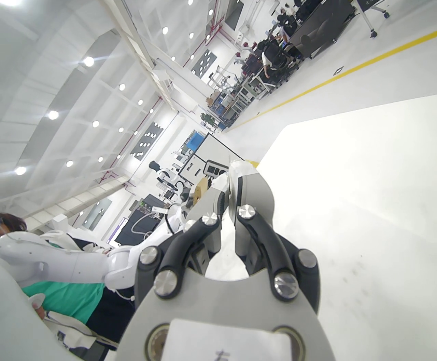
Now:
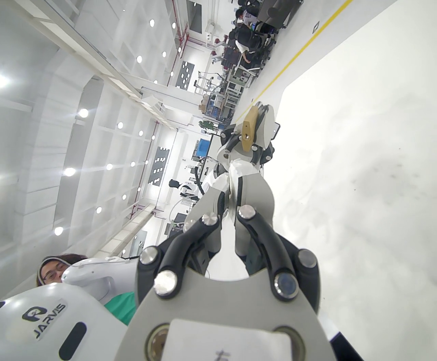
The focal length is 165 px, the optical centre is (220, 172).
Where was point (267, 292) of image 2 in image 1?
on the gripper
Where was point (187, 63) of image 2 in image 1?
[210, 53]
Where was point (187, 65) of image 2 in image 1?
[210, 54]
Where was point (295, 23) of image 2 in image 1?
[322, 58]
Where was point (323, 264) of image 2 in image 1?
hidden
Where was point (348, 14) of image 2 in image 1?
[371, 72]
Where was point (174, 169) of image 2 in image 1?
[161, 149]
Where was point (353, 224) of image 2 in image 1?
hidden
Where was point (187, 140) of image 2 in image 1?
[184, 126]
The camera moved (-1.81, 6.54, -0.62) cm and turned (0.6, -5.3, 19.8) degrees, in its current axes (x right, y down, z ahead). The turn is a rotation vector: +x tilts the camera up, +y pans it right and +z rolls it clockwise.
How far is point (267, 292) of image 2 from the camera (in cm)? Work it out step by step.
Match in image 1: it moves with the camera, so can't triangulate
Depth by eye: about 6.1 cm
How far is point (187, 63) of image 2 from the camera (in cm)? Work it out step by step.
Match in image 1: (210, 53)
Lens distortion: small
With the camera's turn undone = (210, 53) rotated by (-0.6, 5.3, -19.8) degrees = (186, 65)
Shift in y = 65 - 63 = 2 px, too small to triangulate
Depth by eye: about 621.3 cm
